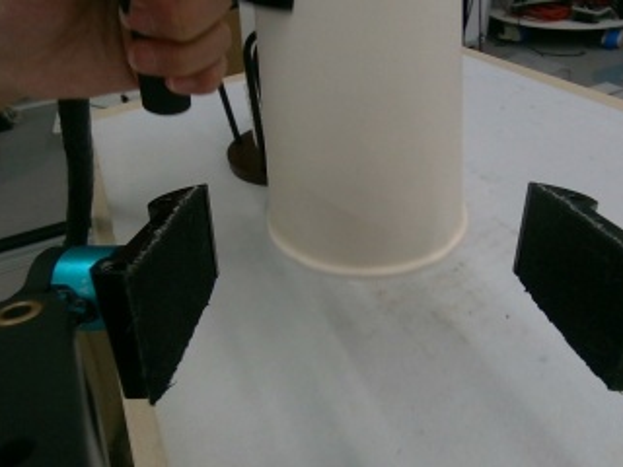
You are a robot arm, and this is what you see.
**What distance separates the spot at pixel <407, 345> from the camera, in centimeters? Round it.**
Approximately 24 cm.

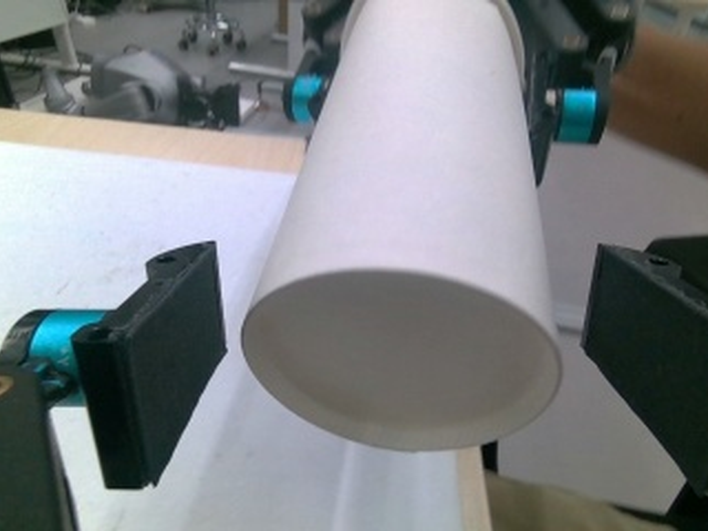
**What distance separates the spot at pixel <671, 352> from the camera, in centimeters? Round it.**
Approximately 8 cm.

